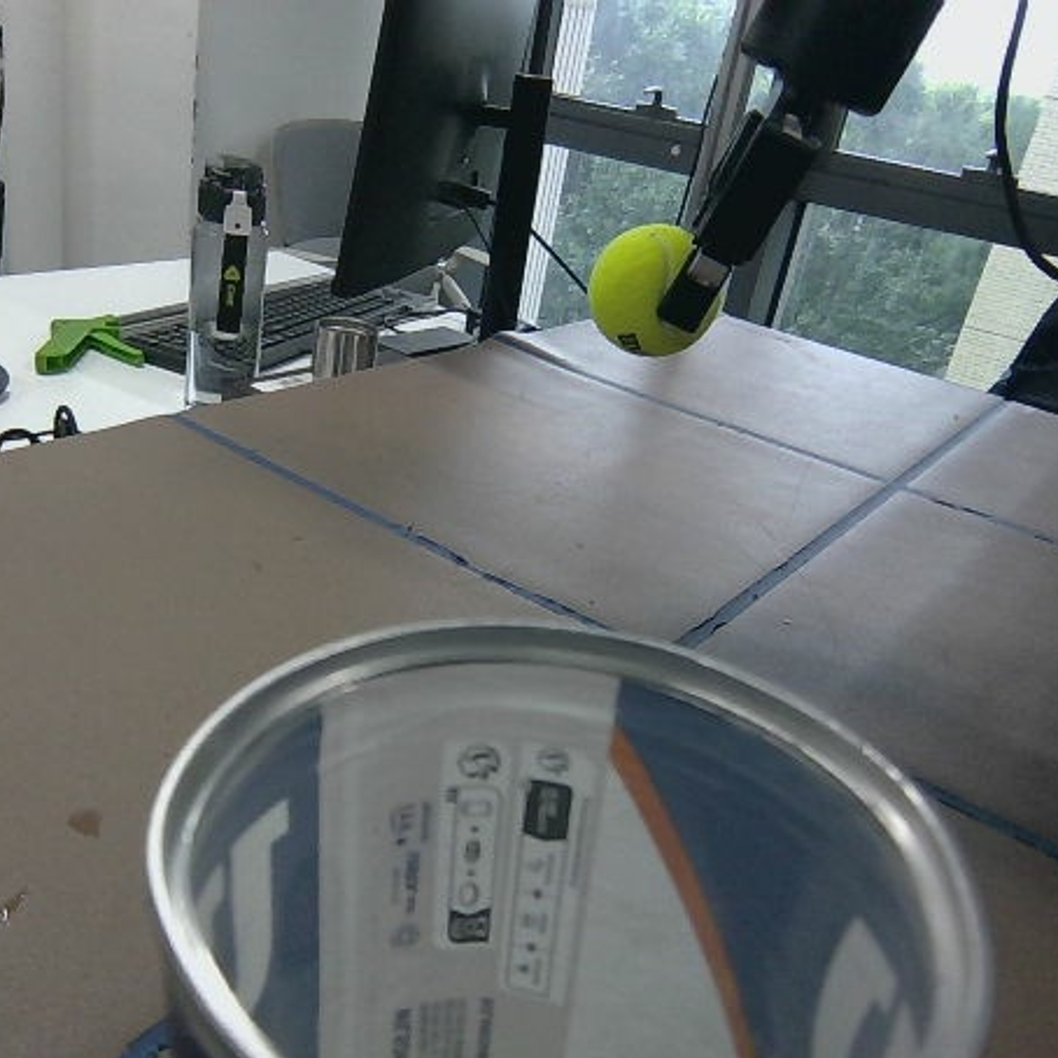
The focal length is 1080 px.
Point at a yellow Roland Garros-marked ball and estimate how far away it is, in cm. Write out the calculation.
Position in the image: (635, 269)
Edge pixels: (619, 236), (681, 348)
Span in the image = √((681 − 619)² + (348 − 236)²) = 128 px
Real span ≈ 5.8 cm
Depth = focal length × real span / span in the image = 1080 × 5.8 / 128 = 48.9 cm
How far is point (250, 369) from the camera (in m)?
1.03
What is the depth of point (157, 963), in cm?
34.5
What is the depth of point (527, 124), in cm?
111.8
